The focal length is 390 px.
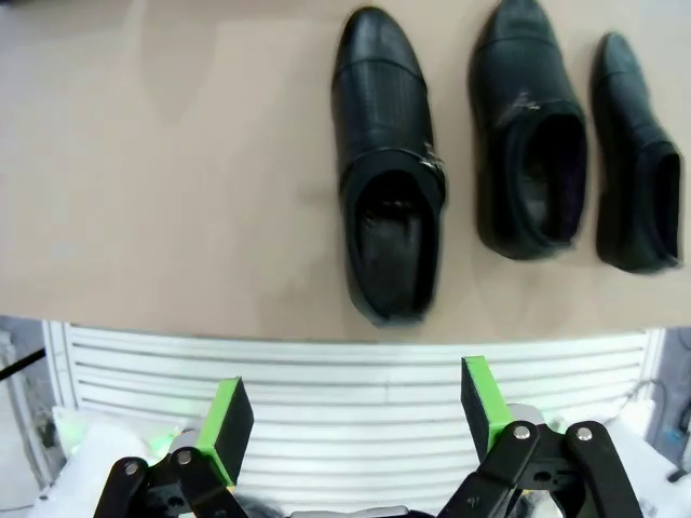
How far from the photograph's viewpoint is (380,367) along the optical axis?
1.674 feet

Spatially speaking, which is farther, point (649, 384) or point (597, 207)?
point (649, 384)

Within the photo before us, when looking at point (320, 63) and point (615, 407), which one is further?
point (615, 407)

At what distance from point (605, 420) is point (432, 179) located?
0.583 m

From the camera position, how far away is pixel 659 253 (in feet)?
0.930

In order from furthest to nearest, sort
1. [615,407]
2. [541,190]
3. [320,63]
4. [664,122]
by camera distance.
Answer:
[615,407]
[664,122]
[320,63]
[541,190]

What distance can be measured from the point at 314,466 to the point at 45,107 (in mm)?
587

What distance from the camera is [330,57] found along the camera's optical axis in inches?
12.70

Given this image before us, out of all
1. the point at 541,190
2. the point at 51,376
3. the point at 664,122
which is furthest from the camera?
the point at 51,376

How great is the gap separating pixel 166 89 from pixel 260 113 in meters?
0.098

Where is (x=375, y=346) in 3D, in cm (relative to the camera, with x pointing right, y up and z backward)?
(3.5, -10.6, -50.5)

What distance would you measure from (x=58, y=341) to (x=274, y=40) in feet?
1.713

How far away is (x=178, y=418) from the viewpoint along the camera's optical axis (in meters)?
0.503

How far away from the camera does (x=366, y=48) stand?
0.934ft

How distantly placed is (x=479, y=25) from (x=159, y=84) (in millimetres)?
320

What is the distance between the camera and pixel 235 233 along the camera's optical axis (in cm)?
33.8

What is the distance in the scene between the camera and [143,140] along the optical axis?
31.9 cm

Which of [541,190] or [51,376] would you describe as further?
[51,376]

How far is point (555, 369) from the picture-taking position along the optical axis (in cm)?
53.0

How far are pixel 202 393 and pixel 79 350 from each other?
0.208 metres

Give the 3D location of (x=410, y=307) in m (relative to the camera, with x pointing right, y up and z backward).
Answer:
(0.044, -0.029, -0.271)

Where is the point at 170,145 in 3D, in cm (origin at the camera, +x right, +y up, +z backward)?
(-16.4, 11.1, -32.2)

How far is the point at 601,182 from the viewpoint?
14.06 inches
